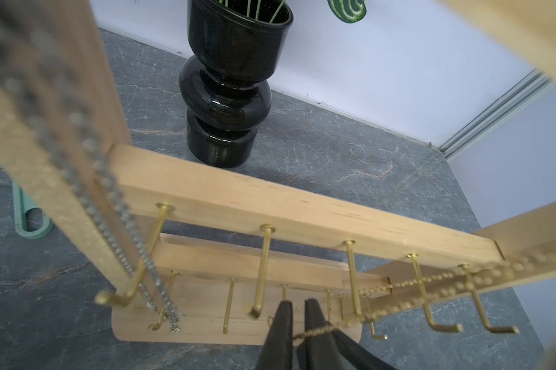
Ignoring sideways offset, the small gold hook at pixel [155, 326] is ahead of the fingertips along the approach axis by 5.3 centimeters.
Right now, the black plant pot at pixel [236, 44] is 19.1 centimeters from the gripper tips.
The small gold hook at pixel [155, 326] lies to the gripper's left.
